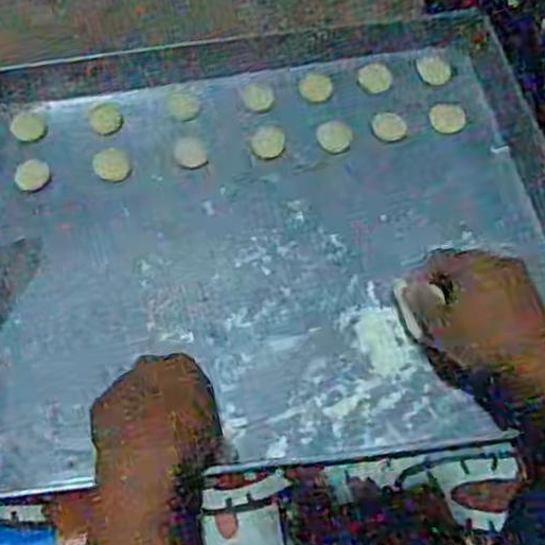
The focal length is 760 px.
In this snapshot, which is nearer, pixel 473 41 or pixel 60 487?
pixel 60 487

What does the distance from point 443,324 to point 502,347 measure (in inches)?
1.86

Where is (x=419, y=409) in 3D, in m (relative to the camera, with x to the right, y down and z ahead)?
(0.114, 0.109, 0.634)

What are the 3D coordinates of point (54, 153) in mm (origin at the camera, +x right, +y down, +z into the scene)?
(-215, -117, 723)

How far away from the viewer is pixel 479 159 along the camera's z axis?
74.4cm

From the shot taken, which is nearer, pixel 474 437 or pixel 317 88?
pixel 474 437

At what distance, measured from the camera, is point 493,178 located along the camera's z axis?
2.405 feet

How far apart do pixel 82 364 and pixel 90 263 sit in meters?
0.100

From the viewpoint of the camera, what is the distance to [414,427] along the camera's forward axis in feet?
2.062

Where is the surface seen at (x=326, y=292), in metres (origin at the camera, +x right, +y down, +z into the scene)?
(0.045, 0.017, 0.681)

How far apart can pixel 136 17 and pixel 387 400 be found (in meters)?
0.502

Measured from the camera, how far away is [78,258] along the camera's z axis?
677mm

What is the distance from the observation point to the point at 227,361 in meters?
0.640

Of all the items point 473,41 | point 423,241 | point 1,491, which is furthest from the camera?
point 473,41

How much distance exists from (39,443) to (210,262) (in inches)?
8.55

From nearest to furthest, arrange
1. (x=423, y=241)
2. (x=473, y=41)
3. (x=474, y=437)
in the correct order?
(x=474, y=437) < (x=423, y=241) < (x=473, y=41)

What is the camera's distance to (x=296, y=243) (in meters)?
0.702

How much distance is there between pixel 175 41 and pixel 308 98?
17.6cm

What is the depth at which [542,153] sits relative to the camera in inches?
28.88

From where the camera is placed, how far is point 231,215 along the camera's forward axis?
27.96 inches

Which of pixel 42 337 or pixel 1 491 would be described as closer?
pixel 1 491

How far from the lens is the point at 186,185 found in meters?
0.722

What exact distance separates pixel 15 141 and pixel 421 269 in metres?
0.402
